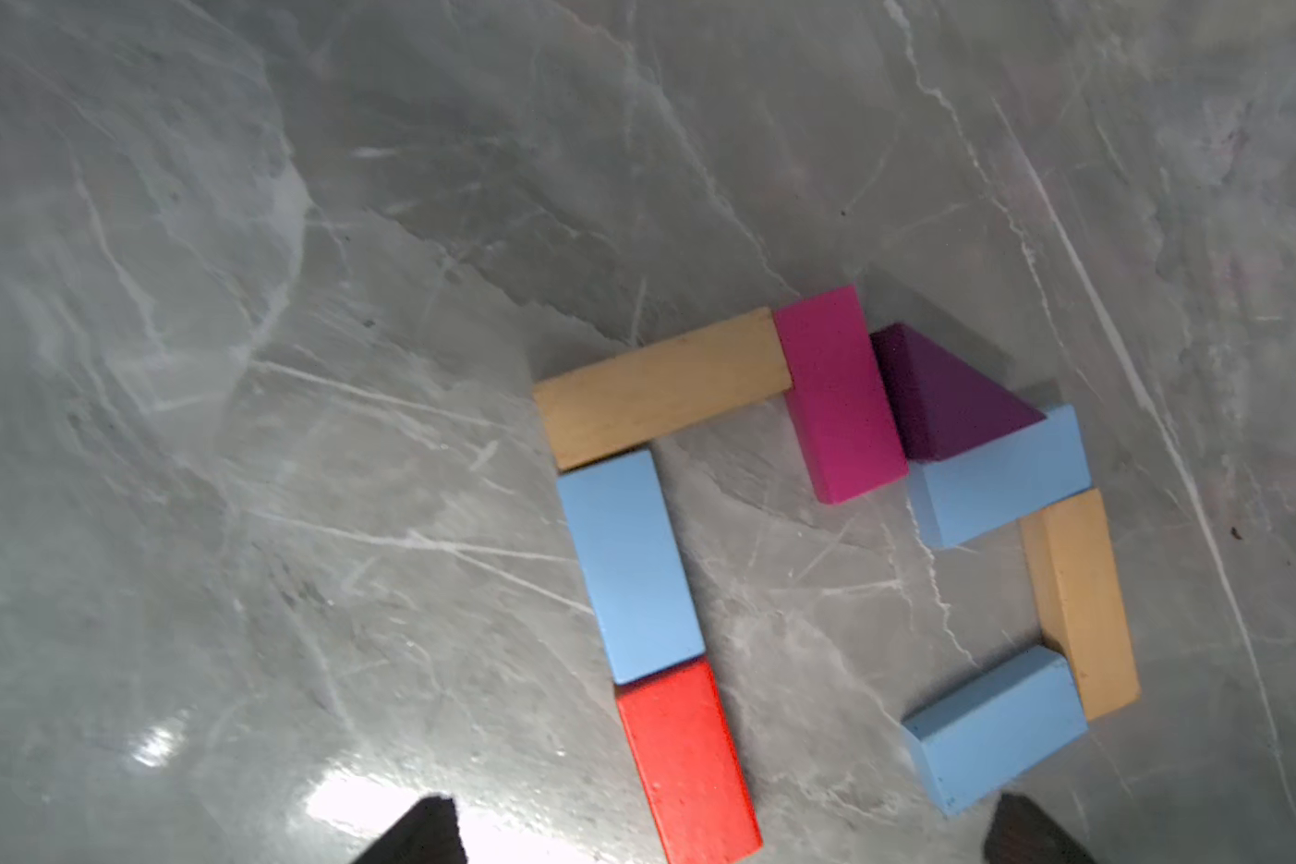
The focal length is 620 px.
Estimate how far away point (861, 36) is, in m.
0.210
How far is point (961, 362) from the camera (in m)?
0.192
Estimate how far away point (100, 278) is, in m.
0.166
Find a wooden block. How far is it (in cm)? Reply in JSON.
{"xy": [667, 387], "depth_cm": 18.6}
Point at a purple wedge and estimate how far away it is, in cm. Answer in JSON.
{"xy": [944, 397], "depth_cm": 19.0}
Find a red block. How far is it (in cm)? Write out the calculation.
Pixel: (686, 767)
Opposite edges: (643, 788), (738, 759)
Size in the image = sqrt((738 - 643)**2 + (788 - 759)**2) = 99 px
Physical size ~ 3.0 cm
Distance = focal length * physical size / size in the image = 620 * 3.0 / 99 = 18.8 cm
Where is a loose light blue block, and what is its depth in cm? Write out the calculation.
Pixel: (998, 728)
Opposite edges: (917, 771), (1074, 676)
Size in the image = sqrt((1074 - 917)**2 + (771 - 676)**2) = 184 px
Physical size ~ 6.5 cm
Distance = focal length * physical size / size in the image = 620 * 6.5 / 184 = 21.9 cm
